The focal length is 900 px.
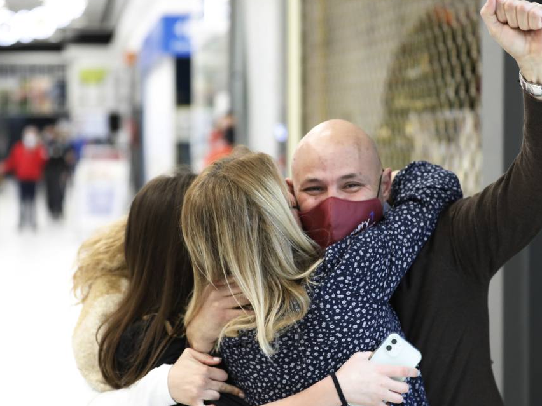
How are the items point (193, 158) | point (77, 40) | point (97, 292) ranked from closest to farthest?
point (97, 292) → point (193, 158) → point (77, 40)

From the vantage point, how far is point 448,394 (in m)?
1.81

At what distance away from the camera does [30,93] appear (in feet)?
113

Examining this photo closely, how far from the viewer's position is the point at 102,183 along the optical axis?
13.3 metres

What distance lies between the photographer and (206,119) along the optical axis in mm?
14134

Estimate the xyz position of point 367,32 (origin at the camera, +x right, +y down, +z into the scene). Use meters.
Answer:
(0.52, -0.93, 4.89)

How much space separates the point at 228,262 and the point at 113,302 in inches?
22.8

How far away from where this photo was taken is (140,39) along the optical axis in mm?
20172

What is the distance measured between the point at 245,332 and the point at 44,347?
17.6ft

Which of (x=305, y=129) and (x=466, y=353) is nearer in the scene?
(x=466, y=353)

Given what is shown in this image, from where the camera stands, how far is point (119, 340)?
1978mm

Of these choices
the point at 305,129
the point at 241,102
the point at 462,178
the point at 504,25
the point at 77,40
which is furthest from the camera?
the point at 77,40

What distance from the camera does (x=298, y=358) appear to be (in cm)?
165

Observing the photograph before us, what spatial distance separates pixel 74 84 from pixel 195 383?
30469mm

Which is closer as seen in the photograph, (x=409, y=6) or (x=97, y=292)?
(x=97, y=292)

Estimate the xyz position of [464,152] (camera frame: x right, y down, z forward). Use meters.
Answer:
(0.78, -0.21, 3.62)

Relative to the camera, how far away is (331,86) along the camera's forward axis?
18.1 feet

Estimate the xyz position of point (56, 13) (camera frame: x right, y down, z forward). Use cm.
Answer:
(-517, -458, 2221)

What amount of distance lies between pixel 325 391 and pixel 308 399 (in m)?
0.04

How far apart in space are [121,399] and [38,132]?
33284 millimetres

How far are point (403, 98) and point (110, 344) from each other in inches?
105

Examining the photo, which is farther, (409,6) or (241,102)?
(241,102)

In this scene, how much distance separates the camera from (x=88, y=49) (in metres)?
30.7
